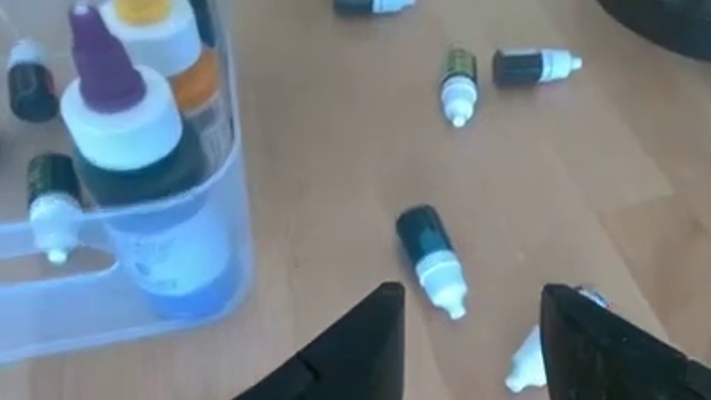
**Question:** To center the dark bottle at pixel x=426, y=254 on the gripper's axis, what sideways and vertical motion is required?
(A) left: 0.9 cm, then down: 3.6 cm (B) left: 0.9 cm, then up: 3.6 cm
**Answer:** (A)

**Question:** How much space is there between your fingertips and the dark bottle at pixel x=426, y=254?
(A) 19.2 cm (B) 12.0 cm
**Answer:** (B)

